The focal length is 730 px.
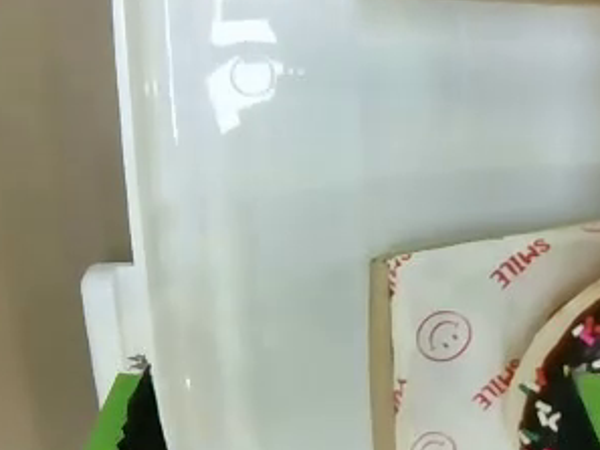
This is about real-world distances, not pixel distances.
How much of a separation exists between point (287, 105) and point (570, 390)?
116 mm

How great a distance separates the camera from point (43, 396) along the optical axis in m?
0.240

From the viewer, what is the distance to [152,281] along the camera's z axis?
0.673ft

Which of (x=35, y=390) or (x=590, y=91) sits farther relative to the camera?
(x=35, y=390)

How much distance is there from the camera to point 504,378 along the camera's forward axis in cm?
23.4

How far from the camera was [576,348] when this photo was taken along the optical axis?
0.196m

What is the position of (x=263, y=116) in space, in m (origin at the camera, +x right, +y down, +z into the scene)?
(-0.010, -0.031, 0.207)

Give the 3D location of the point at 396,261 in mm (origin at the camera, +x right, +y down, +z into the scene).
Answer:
(29, 11, 219)

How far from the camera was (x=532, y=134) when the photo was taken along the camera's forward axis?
210mm

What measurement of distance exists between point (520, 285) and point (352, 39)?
0.303 ft

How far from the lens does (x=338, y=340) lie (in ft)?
0.744

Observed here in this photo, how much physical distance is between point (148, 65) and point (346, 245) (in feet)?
0.256

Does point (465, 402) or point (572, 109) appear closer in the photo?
point (572, 109)

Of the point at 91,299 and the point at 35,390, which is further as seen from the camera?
the point at 35,390

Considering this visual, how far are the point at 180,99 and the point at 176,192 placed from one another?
0.027 m

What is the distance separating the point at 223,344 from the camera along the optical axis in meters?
0.225

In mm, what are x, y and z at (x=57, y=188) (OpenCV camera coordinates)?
(-75, -11, 219)

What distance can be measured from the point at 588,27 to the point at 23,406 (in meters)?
0.225

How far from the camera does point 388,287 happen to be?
0.726 ft

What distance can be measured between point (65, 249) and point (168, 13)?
3.23 inches

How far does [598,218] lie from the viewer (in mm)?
217
